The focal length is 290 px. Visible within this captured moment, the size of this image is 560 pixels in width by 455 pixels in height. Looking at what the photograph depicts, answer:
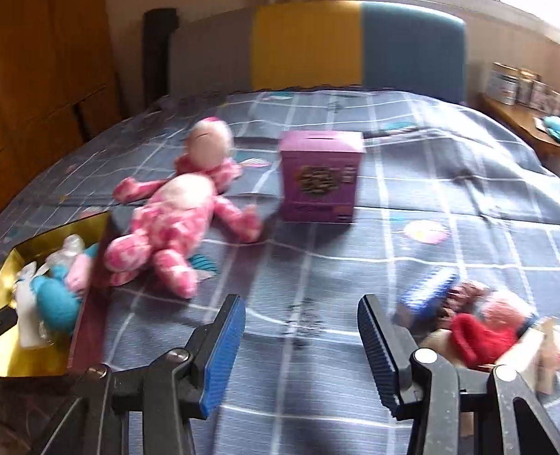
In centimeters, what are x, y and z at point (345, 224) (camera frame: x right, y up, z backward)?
(9.4, 0.4, -40.1)

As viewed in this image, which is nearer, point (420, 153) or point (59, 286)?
point (59, 286)

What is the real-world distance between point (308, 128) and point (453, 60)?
60.8cm

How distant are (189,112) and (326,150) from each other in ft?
2.21

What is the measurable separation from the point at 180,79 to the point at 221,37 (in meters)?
0.24

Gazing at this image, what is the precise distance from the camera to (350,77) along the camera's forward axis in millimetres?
824

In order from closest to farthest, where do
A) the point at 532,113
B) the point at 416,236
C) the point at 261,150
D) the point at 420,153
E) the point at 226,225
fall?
the point at 416,236
the point at 226,225
the point at 420,153
the point at 261,150
the point at 532,113

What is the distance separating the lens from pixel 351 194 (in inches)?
14.24

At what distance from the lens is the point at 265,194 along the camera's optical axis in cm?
45.6

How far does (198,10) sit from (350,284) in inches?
52.11

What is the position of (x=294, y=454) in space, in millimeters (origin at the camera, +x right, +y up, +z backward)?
(8, -190, -182)

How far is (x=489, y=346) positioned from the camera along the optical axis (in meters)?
0.19

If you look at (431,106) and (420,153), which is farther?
(431,106)

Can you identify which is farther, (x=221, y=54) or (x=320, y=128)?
(x=221, y=54)

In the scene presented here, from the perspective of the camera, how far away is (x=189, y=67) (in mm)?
942

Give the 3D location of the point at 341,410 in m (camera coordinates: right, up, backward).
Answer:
(0.051, -0.160, -0.207)

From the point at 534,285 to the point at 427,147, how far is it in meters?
0.34

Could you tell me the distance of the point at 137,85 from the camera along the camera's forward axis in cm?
126.9

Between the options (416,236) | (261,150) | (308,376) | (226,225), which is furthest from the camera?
(261,150)

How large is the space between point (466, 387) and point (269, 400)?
20.3 cm

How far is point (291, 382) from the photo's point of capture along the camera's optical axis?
23.1 centimetres

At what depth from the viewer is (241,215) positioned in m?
0.38

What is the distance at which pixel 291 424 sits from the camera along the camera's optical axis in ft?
0.66
